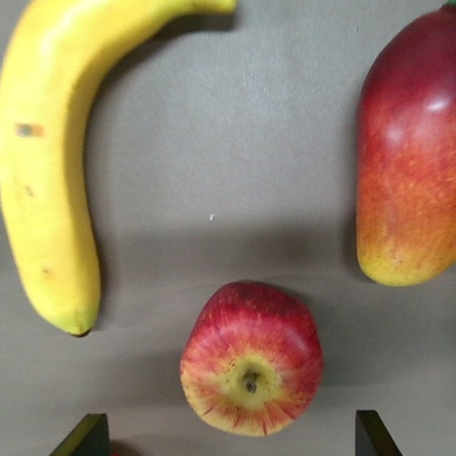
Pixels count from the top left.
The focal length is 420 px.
(1) A gripper sweeps horizontally across the image from the left edge to the right edge. Which does it pass first, the apple near (251, 360) or the banana near (67, 42)?
Solution: the banana
(2) Which side of the banana near (67, 42), right or left from the camera's view, is nearer to the apple near (251, 360) for a hand to reach in?
Solution: right
(3) If this picture were rotated 90 degrees clockwise, which of the banana near (67, 42) or the apple near (251, 360) would be further left?
Solution: the apple
(4) If a horizontal line sweeps down the photo from its top edge, which would it touch first, the apple near (251, 360) or the banana near (67, 42)?
Solution: the banana
